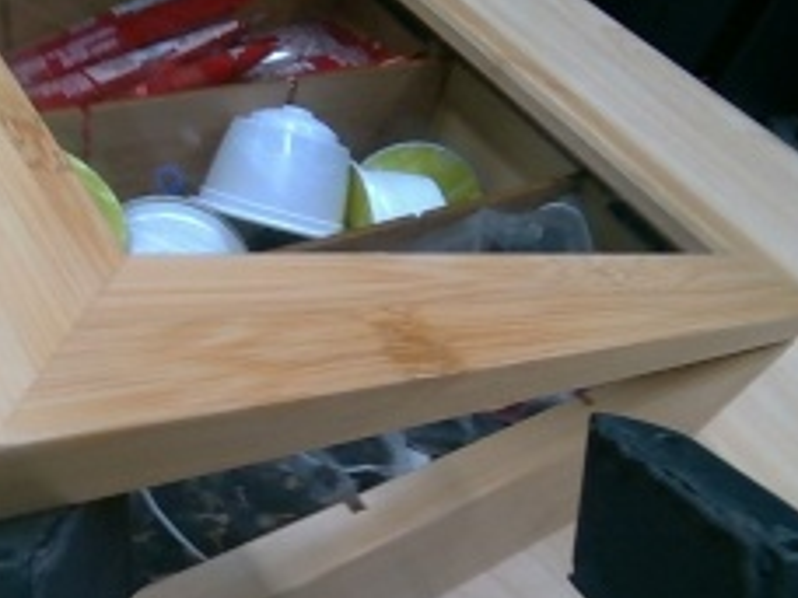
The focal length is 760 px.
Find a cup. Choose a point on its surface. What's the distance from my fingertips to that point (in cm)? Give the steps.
Where the fingertips would meet: pixel (349, 456), depth ~ 11.2 cm
Cup: pixel (281, 159), depth ~ 22.0 cm
Forward = object depth - fingertip depth = 22.0 - 11.2 = 10.8 cm
Right of the fingertips ~ -1.1 cm
Down from the fingertips ~ -8.0 cm
Distance = sqrt(forward**2 + right**2 + down**2) = sqrt(10.8**2 + (-1.1)**2 + (-8.0)**2) = 13.5 cm
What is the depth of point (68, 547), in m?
0.074
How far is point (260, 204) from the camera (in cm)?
22.0
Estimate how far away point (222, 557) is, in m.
0.137
